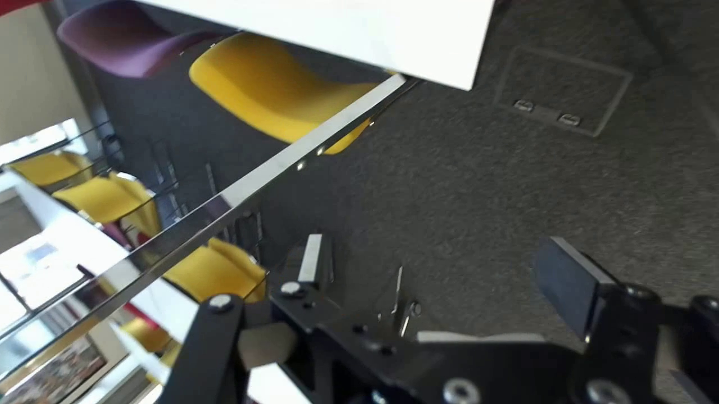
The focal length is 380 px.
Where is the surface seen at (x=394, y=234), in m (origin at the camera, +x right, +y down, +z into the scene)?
(0.209, 0.170, 1.993)

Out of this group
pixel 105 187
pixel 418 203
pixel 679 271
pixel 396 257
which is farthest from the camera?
pixel 105 187

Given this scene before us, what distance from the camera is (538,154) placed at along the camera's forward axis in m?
1.36

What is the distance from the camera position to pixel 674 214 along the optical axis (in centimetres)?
123.0

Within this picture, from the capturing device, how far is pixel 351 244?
7.319 feet

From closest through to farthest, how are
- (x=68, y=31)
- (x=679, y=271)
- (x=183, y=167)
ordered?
(x=68, y=31), (x=679, y=271), (x=183, y=167)

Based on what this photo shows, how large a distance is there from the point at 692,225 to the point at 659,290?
0.993ft

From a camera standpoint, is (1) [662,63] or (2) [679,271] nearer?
(1) [662,63]

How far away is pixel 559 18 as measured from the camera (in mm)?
1113

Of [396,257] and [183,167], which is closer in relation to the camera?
[396,257]

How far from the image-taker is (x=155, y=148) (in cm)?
295.9

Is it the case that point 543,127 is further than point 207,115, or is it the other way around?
point 207,115

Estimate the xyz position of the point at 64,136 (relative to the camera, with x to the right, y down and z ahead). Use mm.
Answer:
(-2419, -543, 3216)

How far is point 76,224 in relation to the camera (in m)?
2.46

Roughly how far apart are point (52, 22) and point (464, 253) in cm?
332.8

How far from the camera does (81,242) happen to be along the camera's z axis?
2.65 m

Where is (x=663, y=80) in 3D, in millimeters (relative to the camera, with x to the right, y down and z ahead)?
(856, -335, 1063)

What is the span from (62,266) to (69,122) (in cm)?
154.1

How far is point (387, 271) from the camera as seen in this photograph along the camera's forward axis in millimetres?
2183

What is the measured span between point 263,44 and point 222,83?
0.561ft

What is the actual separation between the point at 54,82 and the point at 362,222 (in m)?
2.76

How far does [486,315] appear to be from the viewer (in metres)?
1.94

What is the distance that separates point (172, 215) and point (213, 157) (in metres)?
1.04
